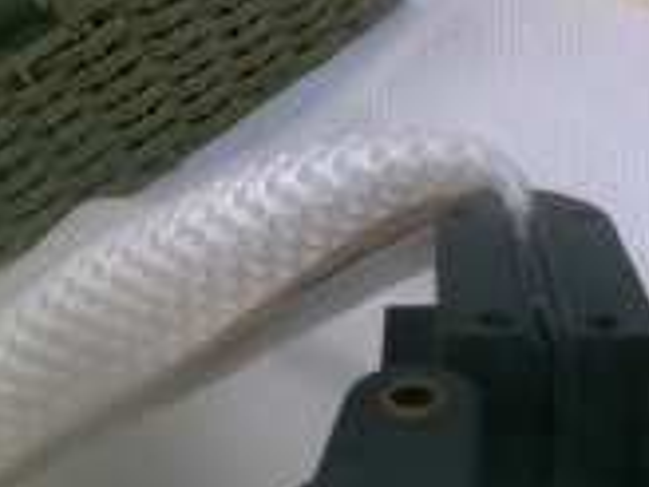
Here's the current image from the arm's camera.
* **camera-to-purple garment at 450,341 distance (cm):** Purple garment not visible.
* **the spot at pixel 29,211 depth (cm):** 31.6
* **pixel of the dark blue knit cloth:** Dark blue knit cloth not visible.
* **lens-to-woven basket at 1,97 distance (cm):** 29.1
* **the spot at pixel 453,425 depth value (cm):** 7.0
